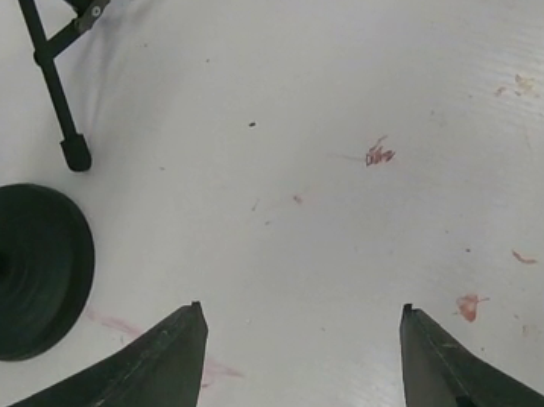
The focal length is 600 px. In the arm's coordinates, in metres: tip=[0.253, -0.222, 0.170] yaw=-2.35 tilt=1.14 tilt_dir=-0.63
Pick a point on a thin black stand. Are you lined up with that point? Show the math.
Thin black stand: pixel (14, 265)
Going straight down, the gripper lands at: (409, 360)
Offset right in the picture ≈ -0.232 m
Offset up in the picture ≈ 0.059 m
Picture right, in the arm's axes = (cos(yaw), sin(yaw)) = (cos(-2.35), sin(-2.35)) = (-0.703, -0.711)
Picture up, in the arm's axes = (-sin(yaw), cos(yaw)) = (0.711, -0.703)
Move = offset right · picture right + offset up · picture up = -0.232 · (-0.703, -0.711) + 0.059 · (0.711, -0.703) = (0.205, 0.123) m
New position = tip + move = (0.253, -0.222) + (0.205, 0.123) = (0.458, -0.099) m
Length of the move = √(0.205² + 0.123²) = 0.239 m
Lined up (within 0.02 m)? 0.239 ≥ 0.02, so no
